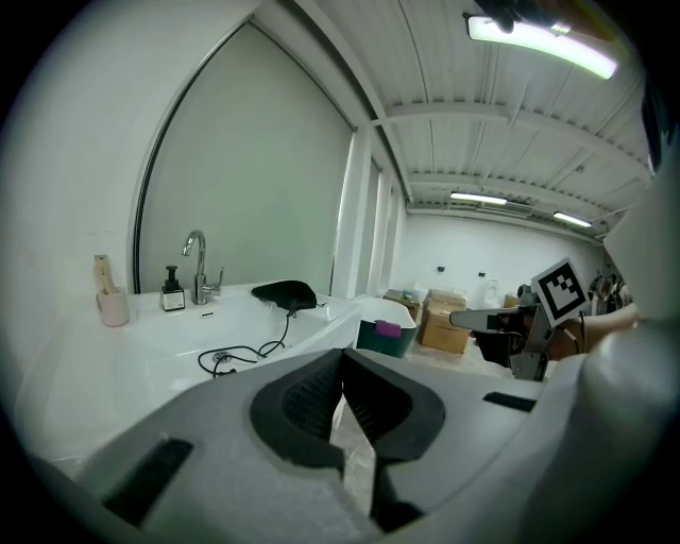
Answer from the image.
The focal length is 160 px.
sensor-to-spot at (345, 143) distance: 1.52 m
depth of the spot at (408, 350): 1.80 m
depth reading for the spot at (356, 201): 1.60 m
the spot at (411, 356) depth value: 1.67 m
